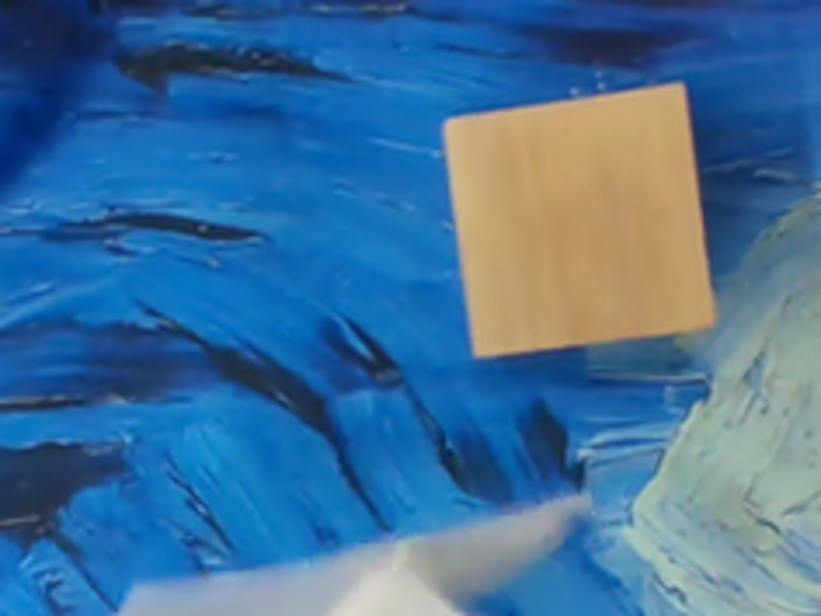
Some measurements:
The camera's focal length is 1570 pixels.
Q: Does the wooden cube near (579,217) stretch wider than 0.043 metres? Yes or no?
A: Yes.
